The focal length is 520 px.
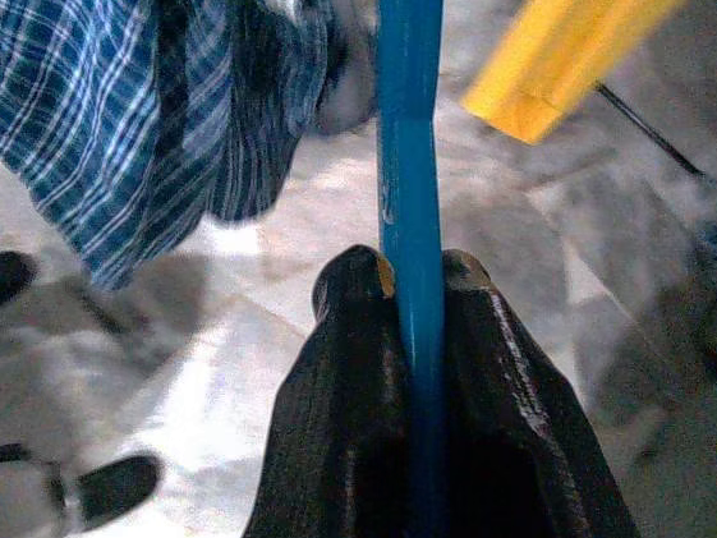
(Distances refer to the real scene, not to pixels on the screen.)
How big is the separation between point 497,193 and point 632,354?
374 millimetres

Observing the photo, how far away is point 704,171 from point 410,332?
1.25m

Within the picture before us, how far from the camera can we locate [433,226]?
74 millimetres

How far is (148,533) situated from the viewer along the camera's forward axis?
2.186ft

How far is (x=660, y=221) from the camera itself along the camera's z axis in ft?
3.29

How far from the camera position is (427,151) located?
0.259 feet

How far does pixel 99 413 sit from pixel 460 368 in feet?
2.46

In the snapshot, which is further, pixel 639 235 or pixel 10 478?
pixel 639 235

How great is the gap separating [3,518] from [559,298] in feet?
2.70

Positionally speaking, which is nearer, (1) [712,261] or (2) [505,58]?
(2) [505,58]

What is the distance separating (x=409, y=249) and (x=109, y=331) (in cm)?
75.7

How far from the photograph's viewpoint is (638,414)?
883mm

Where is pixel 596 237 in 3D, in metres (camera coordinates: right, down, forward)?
(0.451, -0.062, 0.962)

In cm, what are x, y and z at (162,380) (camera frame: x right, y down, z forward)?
(-27.3, 15.5, 72.8)

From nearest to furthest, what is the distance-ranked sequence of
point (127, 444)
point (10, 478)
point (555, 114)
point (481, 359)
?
point (481, 359) → point (10, 478) → point (127, 444) → point (555, 114)

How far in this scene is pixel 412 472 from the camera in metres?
0.06

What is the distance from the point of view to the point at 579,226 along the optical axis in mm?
961

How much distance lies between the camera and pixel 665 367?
91.4 cm

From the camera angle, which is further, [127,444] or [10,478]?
[127,444]

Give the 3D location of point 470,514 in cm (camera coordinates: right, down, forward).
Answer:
(1.3, 2.9, 6.2)

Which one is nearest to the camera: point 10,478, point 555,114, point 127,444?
point 10,478

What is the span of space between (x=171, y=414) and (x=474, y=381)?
73.2 cm

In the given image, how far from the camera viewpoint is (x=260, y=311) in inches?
31.15
